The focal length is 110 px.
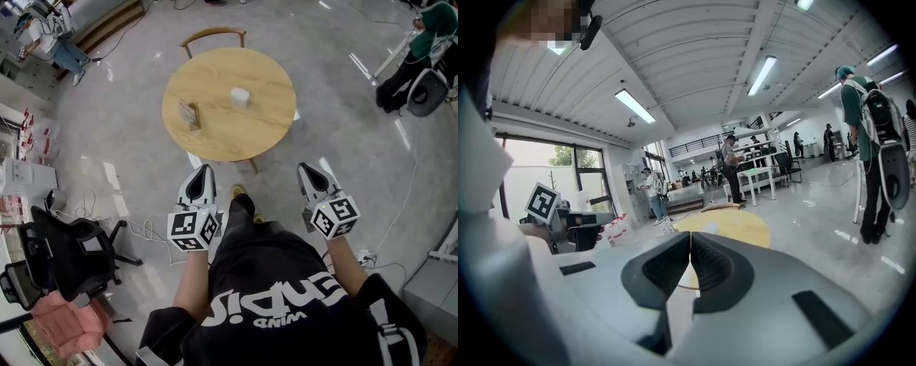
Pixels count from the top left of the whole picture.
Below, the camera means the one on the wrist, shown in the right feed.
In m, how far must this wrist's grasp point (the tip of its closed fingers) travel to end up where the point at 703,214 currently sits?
0.730

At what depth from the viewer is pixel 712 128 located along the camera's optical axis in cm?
438.4

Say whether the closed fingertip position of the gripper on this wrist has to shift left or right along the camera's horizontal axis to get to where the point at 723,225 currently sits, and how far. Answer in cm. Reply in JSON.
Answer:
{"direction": "right", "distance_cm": 19.2}

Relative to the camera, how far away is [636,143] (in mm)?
3916

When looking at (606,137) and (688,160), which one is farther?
(688,160)

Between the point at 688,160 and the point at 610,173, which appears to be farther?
the point at 688,160

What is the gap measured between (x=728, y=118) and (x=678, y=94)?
6.713 feet

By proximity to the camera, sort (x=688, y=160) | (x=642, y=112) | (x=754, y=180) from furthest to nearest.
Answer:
(x=688, y=160), (x=754, y=180), (x=642, y=112)

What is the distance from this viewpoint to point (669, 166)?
15.516 feet

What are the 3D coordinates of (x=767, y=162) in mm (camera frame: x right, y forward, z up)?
(3733, 4541, 818)

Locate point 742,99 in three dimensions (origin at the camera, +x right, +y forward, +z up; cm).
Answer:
(160.3, 268.0, 246.2)

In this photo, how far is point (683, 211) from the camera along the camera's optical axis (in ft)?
10.655

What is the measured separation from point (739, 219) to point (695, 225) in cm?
27.2

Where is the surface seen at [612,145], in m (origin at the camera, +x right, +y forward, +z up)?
(-2.537, 2.968, 1.107)

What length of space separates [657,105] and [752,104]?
3.177 metres

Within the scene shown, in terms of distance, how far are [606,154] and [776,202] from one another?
4.606 meters

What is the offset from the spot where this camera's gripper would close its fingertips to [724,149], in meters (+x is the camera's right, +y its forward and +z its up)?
(0.746, 2.119, 0.697)

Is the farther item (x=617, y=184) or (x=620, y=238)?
(x=617, y=184)

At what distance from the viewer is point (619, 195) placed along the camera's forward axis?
275.9 cm

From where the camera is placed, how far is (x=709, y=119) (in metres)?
3.495

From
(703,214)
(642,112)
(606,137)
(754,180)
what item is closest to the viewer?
(703,214)

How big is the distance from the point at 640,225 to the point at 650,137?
3074mm

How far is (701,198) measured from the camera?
364.9 cm

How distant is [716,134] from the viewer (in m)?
4.418

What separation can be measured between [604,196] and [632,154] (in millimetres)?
2028

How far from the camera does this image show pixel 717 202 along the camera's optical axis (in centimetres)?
319.5

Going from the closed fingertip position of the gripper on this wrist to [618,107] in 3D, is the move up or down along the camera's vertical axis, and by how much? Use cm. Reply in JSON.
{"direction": "up", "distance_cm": 165.3}
